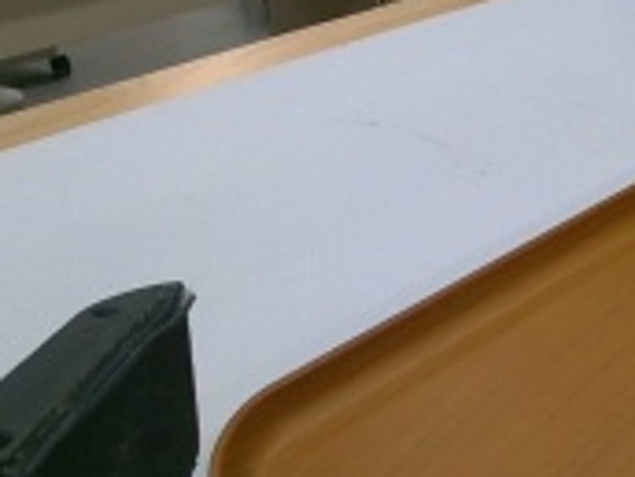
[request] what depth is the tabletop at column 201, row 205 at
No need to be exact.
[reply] Around 13 inches.
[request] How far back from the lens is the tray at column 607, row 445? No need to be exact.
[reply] Around 8 inches.
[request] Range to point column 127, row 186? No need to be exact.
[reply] Around 14 inches.
